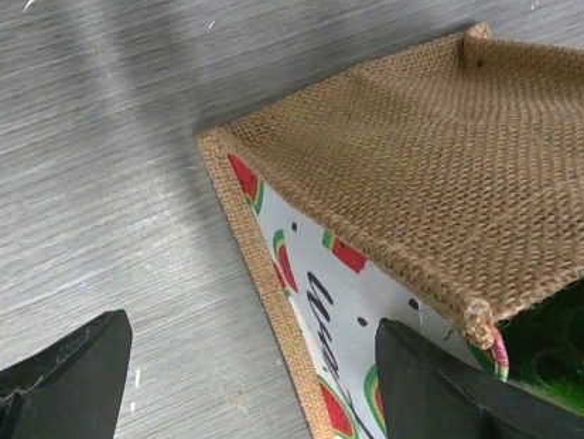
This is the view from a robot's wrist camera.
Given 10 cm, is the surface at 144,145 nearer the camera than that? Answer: No
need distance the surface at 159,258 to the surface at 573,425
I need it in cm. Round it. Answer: 19 cm
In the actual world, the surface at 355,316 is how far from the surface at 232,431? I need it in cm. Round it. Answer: 16 cm
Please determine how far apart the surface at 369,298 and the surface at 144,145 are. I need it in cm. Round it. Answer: 12 cm
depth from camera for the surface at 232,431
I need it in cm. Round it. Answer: 30 cm
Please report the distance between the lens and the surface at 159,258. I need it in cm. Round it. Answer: 24 cm
